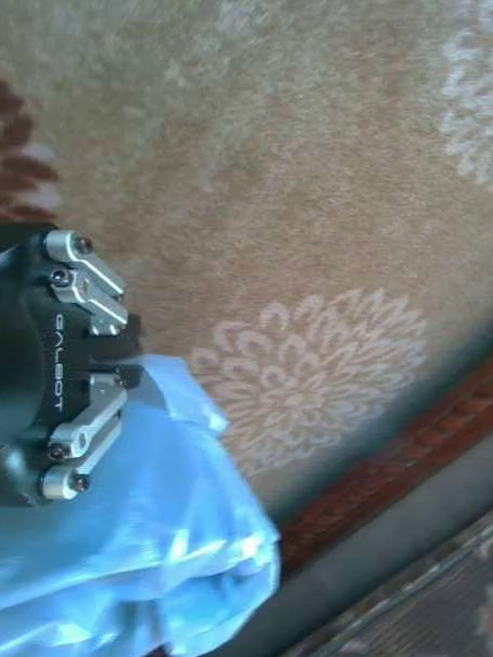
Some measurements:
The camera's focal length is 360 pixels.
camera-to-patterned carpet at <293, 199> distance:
398 millimeters
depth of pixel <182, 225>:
370 millimeters
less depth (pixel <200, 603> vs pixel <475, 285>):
Pixel <200, 603>
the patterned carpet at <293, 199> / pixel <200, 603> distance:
388 millimeters
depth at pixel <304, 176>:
386 millimeters
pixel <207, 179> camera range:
352 millimeters
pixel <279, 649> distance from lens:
686 millimeters
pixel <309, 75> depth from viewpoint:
331 millimeters
